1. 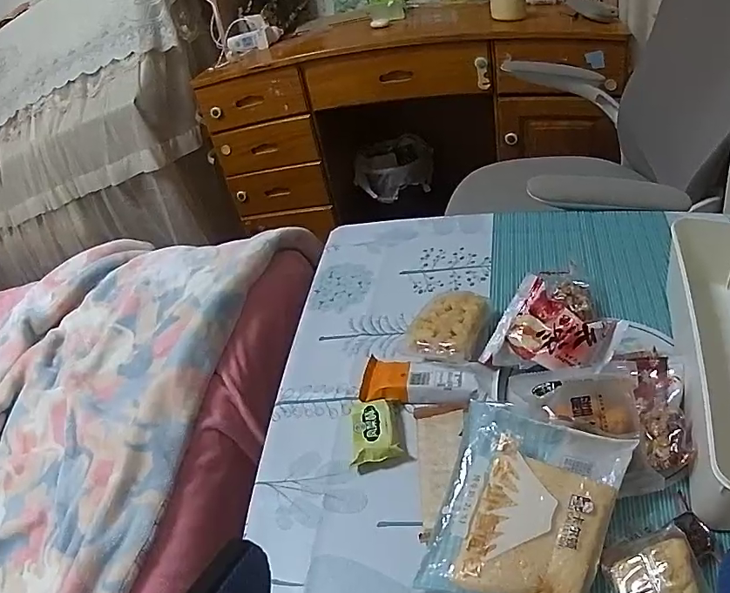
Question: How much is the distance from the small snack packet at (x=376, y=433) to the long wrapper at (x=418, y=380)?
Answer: around 2.5 inches

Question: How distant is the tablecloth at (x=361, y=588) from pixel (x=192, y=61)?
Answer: around 62.6 inches

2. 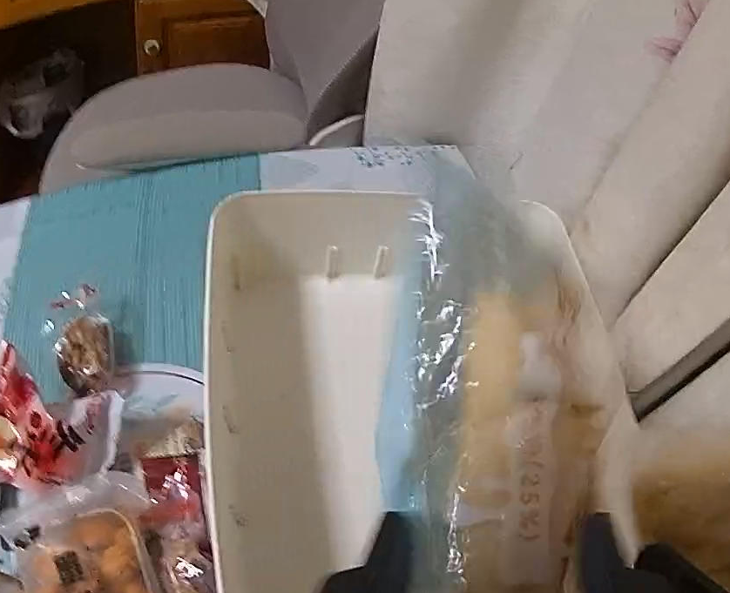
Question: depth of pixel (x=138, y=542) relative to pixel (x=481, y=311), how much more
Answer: around 6.2 inches

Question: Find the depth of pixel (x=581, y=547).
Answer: around 3.5 inches

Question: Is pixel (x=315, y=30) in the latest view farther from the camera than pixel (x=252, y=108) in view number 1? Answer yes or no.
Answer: no

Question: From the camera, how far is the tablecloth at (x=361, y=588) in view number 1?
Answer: around 14.6 inches

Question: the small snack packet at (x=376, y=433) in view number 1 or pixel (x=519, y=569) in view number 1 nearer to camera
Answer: pixel (x=519, y=569) in view number 1

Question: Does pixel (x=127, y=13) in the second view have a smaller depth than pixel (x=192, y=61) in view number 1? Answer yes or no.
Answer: yes

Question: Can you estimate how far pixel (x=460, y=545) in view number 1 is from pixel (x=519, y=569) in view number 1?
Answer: around 2.0 inches

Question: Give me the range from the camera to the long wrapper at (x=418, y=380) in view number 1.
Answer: around 19.2 inches

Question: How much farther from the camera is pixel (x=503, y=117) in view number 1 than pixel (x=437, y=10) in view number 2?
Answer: 35.9 inches

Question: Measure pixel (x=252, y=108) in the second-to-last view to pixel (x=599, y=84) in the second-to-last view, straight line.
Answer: around 36.3 inches

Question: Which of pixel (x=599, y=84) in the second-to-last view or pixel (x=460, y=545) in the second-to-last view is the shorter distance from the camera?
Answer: pixel (x=460, y=545) in the second-to-last view

